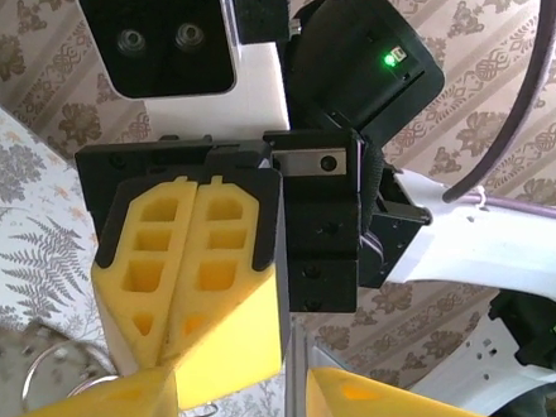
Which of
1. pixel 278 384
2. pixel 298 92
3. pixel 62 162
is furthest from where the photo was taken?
pixel 278 384

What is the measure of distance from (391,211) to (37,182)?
0.48 metres

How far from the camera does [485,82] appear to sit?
689 millimetres

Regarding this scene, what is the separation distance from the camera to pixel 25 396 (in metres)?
0.40

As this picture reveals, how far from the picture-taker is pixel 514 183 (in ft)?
2.48

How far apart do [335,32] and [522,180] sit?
0.63 meters

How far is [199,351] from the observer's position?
0.11 m

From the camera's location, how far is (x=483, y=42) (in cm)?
66.5

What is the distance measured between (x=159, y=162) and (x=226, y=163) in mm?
29

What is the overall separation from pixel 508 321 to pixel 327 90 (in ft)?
1.05

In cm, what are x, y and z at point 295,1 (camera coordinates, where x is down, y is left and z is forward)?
(-26.8, -2.1, 64.2)

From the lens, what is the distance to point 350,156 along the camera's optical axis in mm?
176

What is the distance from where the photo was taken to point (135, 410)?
0.236 ft

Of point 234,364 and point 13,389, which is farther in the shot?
point 13,389

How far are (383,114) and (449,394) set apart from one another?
34.6cm

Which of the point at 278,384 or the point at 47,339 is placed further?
the point at 278,384

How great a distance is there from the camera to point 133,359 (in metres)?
0.11

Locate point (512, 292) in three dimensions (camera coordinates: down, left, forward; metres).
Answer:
(0.073, -0.203, 0.446)

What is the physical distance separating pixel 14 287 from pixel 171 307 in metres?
0.43

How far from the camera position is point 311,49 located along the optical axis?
0.745 ft

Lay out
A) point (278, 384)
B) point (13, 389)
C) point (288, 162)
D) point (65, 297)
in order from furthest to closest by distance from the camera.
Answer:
point (278, 384), point (65, 297), point (13, 389), point (288, 162)

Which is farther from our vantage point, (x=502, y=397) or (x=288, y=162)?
(x=502, y=397)

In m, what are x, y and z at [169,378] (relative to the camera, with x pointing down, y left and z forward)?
(0.030, 0.019, 0.085)
